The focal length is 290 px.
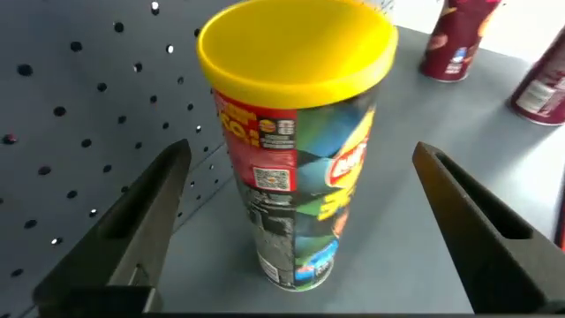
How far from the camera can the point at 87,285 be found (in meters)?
0.063

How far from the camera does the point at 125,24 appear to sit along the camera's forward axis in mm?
167

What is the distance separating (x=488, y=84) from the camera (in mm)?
399

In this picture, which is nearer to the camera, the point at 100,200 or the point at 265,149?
the point at 265,149

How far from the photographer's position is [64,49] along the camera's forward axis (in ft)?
0.490

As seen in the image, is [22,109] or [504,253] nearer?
[504,253]

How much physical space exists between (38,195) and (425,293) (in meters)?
0.278

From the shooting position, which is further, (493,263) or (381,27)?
(381,27)

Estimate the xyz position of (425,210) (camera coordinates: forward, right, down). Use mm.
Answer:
(278, 139, 43)

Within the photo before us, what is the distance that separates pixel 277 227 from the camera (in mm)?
153

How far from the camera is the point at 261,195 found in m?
0.133

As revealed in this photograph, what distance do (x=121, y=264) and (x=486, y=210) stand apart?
106 mm

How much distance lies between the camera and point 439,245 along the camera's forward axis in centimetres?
25.5

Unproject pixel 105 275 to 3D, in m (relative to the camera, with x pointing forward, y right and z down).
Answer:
(0.066, -0.040, 0.025)

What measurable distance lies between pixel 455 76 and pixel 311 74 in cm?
39.9

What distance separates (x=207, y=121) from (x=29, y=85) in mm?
123

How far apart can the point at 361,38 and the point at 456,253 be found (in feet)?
0.259

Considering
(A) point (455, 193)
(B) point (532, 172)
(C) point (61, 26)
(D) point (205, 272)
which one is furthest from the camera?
(B) point (532, 172)

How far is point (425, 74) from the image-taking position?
0.420 meters

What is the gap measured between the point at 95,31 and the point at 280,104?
0.135 m

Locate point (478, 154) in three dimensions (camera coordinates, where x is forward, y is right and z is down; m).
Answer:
(0.320, 0.220, -0.013)

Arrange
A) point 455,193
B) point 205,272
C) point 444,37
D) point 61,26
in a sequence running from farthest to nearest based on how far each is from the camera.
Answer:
point 444,37 → point 205,272 → point 61,26 → point 455,193

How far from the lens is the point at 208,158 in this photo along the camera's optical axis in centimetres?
27.0
